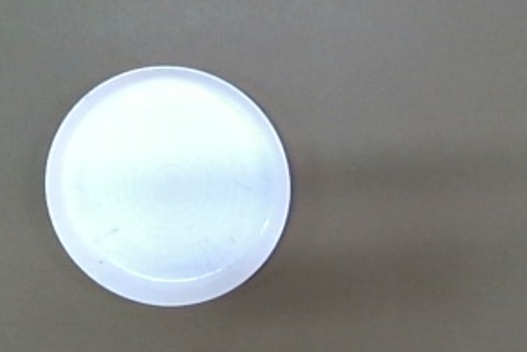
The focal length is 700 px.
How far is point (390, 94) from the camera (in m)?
0.54
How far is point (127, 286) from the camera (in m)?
0.55
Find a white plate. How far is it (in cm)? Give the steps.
Location: (168, 185)
Opposite edges: (81, 99), (253, 271)
Apparent span = sqrt((253 - 81)^2 + (271 - 99)^2) = 243 px
Real span: about 18.4 cm
Distance from the camera = focal length * real span / apparent span = 700 * 18.4 / 243 = 53.0 cm
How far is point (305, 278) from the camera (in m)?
0.56
